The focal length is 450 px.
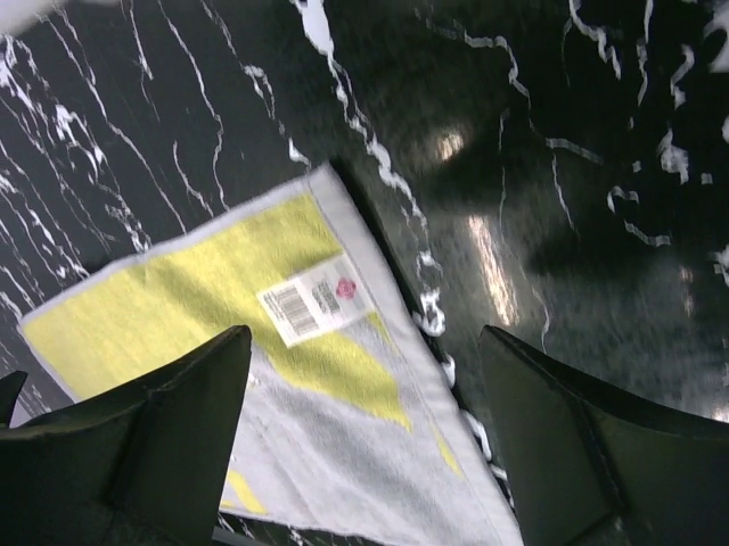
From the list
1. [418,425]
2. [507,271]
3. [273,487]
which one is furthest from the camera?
[273,487]

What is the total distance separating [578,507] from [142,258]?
282mm

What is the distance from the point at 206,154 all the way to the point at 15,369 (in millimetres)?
546

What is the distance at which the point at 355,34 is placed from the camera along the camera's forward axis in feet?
0.500

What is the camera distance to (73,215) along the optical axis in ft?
1.009

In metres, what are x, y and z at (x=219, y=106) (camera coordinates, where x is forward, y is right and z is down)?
(0.198, -0.067, -0.077)

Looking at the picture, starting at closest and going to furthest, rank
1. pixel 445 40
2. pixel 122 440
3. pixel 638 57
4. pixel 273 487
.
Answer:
pixel 122 440 → pixel 638 57 → pixel 445 40 → pixel 273 487

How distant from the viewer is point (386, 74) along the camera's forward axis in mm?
154

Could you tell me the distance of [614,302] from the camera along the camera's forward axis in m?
0.153

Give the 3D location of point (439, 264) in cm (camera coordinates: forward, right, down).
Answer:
(18.0, 2.8, -0.5)

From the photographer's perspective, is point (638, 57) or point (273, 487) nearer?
point (638, 57)

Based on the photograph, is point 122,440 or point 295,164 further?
point 295,164

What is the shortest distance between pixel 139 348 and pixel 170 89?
0.732 feet

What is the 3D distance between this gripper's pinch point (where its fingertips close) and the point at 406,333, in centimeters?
6.1

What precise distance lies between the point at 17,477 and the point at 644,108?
0.508 feet

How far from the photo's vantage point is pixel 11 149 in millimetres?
306

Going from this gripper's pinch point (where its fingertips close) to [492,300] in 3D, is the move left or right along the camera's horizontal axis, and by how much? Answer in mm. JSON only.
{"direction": "right", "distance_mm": 51}

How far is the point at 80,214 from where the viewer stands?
0.989ft

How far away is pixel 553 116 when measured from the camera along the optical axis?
0.135 m

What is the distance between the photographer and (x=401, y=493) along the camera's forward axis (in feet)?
0.892

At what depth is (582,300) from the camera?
158mm

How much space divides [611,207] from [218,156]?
16.9cm

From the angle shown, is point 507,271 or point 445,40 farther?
point 507,271

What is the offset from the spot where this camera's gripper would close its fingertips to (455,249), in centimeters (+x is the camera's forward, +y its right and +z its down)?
(2.4, 3.5, -3.0)

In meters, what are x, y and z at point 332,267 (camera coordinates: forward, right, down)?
(0.205, -0.017, -0.005)

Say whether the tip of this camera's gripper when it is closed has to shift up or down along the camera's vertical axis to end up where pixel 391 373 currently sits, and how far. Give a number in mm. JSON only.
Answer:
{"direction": "down", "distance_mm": 28}

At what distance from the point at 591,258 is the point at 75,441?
0.149 metres
